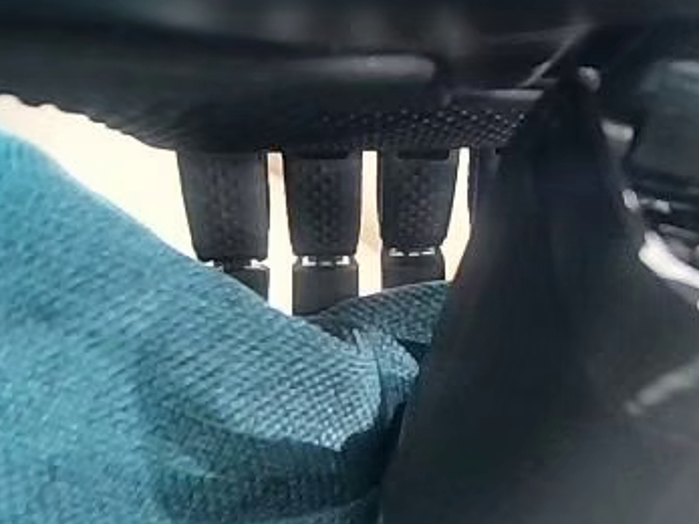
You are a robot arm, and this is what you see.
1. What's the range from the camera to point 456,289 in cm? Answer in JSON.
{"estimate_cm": 7.8}
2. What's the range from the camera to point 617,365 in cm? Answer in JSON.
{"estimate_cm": 6.4}
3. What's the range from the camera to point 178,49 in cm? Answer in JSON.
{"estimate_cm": 6.7}
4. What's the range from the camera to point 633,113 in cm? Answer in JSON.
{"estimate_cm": 6.5}
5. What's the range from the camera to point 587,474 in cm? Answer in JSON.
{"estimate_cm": 7.2}
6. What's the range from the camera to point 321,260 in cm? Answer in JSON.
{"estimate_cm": 14.7}
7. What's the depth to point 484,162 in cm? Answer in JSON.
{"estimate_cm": 10.0}
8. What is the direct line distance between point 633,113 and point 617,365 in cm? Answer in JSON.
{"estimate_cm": 2.7}
